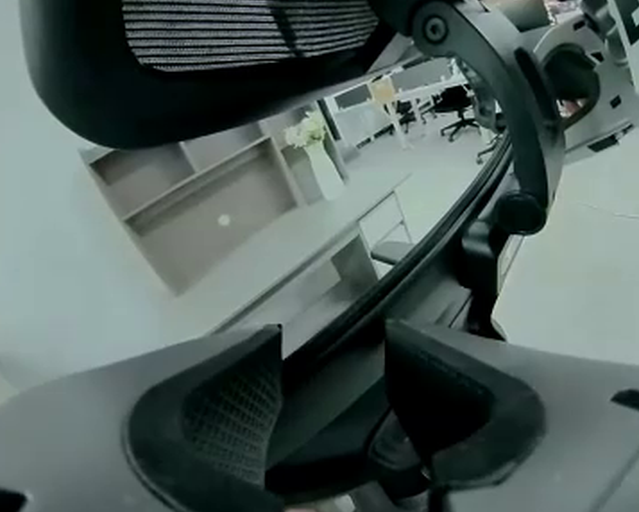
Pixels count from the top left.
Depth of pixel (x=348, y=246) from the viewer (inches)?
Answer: 42.6 in.
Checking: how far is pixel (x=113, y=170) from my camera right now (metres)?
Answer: Maybe 0.769 m.
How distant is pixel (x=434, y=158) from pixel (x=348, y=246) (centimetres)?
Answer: ~217.4 cm
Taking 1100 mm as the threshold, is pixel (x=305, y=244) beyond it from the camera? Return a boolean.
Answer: False
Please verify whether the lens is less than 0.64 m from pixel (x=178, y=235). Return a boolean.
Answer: False
